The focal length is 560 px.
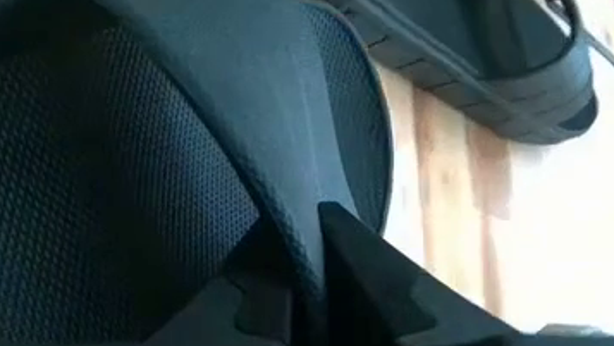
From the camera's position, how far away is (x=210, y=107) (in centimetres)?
8.0

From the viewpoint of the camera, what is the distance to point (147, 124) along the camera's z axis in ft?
0.413

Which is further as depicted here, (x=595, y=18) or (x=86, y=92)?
(x=595, y=18)

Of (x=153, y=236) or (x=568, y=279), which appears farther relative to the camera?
(x=568, y=279)

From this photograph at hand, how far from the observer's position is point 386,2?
0.210 m

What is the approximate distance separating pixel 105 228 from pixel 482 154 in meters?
0.220

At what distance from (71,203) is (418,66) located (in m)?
0.170

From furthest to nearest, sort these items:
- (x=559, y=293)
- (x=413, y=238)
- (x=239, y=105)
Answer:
1. (x=559, y=293)
2. (x=413, y=238)
3. (x=239, y=105)

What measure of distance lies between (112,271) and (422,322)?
80mm

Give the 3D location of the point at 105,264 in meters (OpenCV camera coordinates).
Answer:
(-0.045, 0.020, 0.121)

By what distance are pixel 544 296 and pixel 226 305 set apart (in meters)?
0.267

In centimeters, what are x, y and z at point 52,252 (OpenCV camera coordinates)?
(-5.4, 1.7, 11.5)

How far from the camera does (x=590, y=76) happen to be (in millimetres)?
279

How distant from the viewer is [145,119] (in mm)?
126

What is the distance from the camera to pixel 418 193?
0.800 feet

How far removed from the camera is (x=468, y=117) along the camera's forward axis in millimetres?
295

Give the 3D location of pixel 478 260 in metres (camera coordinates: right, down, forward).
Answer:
(0.076, 0.039, 0.262)

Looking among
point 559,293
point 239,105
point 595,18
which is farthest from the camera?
point 595,18

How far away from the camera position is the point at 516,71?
0.255 m

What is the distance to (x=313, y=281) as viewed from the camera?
0.261ft

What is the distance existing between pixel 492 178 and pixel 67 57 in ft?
0.761

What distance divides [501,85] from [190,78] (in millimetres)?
209
